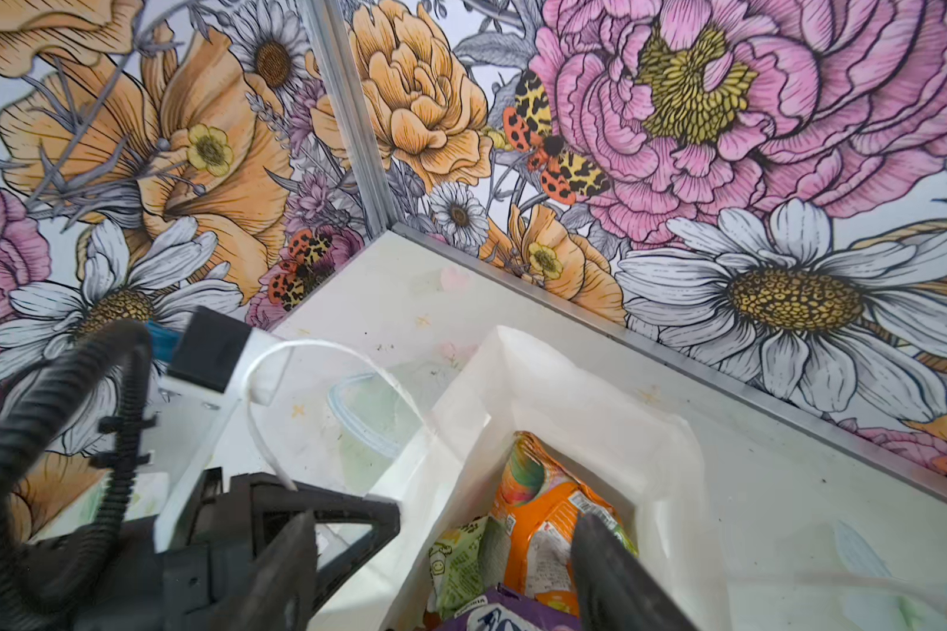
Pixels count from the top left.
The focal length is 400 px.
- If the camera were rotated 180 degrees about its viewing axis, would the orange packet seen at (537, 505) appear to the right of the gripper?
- No
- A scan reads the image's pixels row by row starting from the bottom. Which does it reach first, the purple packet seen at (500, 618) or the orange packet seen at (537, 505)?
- The purple packet
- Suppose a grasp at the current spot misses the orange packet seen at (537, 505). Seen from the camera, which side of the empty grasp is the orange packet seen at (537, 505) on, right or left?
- Right
